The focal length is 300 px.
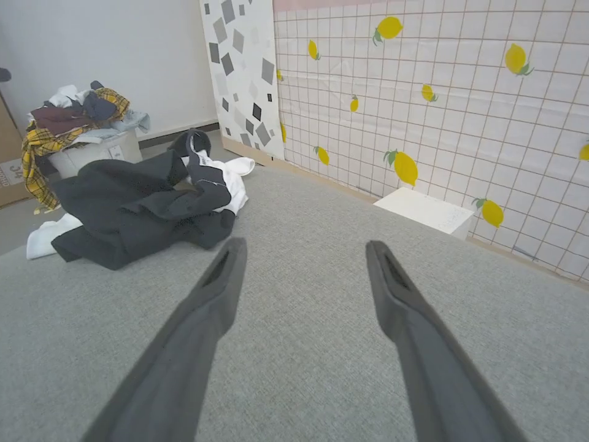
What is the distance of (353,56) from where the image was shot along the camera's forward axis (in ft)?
2.898

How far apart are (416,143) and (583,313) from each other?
2.219 ft

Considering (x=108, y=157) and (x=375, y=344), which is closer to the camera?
(x=375, y=344)

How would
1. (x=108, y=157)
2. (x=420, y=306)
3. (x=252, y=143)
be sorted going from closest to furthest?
(x=420, y=306), (x=108, y=157), (x=252, y=143)

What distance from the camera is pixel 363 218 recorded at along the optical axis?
1.281 feet

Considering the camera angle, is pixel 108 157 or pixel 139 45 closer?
pixel 108 157

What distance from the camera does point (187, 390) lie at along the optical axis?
0.066 meters

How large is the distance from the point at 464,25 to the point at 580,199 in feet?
1.473

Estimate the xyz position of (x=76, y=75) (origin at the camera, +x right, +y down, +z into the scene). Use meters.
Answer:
(-1.103, -0.735, 1.501)

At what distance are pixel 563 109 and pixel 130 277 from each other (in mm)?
800

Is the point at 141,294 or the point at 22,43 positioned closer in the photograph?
the point at 141,294

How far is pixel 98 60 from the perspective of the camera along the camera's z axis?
5.005 feet

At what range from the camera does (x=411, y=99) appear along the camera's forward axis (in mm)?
806

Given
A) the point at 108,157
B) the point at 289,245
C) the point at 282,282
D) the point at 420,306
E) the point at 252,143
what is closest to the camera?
the point at 420,306

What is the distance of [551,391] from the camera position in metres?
0.190

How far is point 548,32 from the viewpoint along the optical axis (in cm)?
54.9

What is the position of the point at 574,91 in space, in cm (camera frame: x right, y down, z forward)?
(53.7, -24.8, 55.5)

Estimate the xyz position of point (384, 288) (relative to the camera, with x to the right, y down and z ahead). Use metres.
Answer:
(0.027, 0.020, 0.090)

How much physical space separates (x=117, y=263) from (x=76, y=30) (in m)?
1.698

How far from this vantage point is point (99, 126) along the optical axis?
1233mm

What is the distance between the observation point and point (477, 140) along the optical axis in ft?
2.373

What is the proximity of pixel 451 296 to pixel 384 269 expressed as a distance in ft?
0.683

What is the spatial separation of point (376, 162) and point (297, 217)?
0.664 metres
